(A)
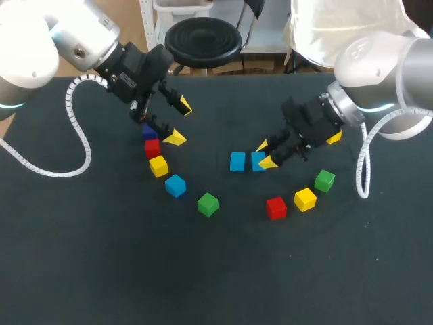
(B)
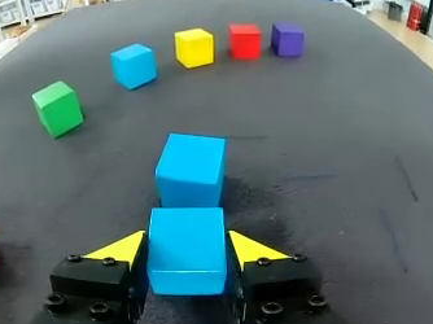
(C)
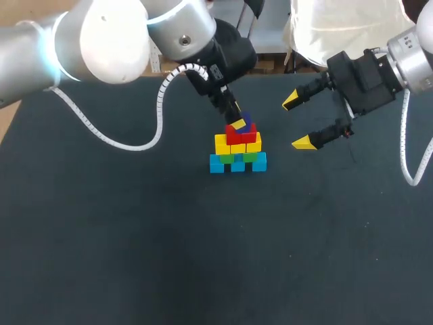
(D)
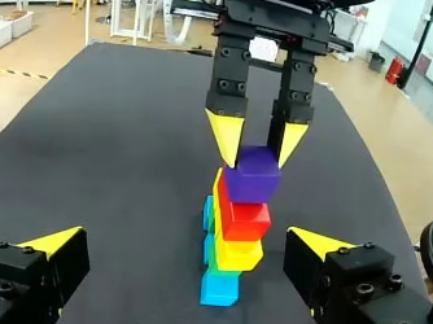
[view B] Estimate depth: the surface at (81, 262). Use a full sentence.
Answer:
From the lens, the surface at (81, 262) is about 7.3 cm away.
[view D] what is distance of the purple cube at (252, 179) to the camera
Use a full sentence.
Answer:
From where the picture was taken, the purple cube at (252, 179) is about 18.3 cm away.
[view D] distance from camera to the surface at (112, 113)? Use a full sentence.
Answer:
The image puts the surface at (112, 113) at a depth of 43.0 cm.
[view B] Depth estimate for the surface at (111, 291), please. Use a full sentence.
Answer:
Measured from the camera, the surface at (111, 291) is 6.6 cm away.
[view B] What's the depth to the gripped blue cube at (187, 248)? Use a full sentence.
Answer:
The distance between the camera and the gripped blue cube at (187, 248) comes out to 9.6 cm.
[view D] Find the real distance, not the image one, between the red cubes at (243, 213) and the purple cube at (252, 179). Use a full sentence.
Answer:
The Euclidean distance from the red cubes at (243, 213) to the purple cube at (252, 179) measures 2.9 cm.
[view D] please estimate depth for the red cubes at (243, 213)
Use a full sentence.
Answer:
In camera coordinates, the red cubes at (243, 213) have a depth of 19.7 cm.
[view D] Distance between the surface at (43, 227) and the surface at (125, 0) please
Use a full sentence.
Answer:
In the real scene, the surface at (43, 227) and the surface at (125, 0) are separated by 405.7 cm, point to point.
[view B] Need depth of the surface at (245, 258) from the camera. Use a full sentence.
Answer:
The distance between the lens and the surface at (245, 258) is 8.4 cm.
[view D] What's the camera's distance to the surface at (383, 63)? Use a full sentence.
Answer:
From the lens, the surface at (383, 63) is about 358.9 cm away.
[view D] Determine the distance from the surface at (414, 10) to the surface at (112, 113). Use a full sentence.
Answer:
Taking depth into account, the surface at (414, 10) and the surface at (112, 113) are 478.1 cm apart.
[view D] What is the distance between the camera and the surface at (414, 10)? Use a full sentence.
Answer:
The image puts the surface at (414, 10) at a depth of 298.9 cm.
